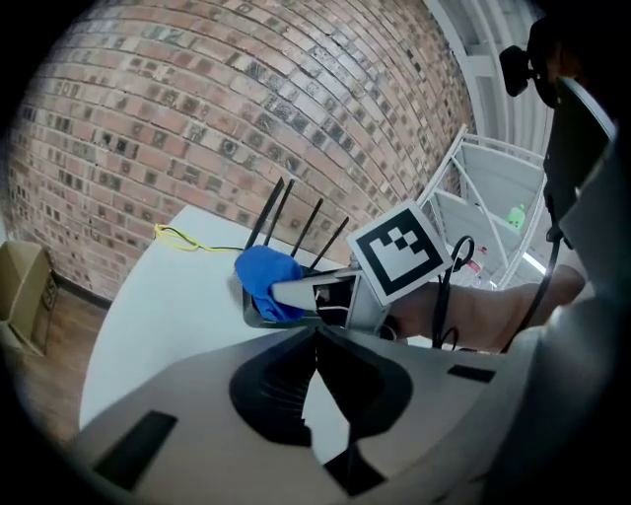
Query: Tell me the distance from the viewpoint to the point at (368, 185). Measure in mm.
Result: Around 628 mm
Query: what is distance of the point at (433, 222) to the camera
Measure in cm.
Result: Around 105.1 cm
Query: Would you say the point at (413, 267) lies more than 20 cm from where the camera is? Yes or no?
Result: No
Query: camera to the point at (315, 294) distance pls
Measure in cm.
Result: Around 14.8 cm
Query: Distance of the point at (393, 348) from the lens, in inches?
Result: Around 2.5 in
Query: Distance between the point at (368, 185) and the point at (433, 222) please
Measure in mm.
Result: Around 866 mm
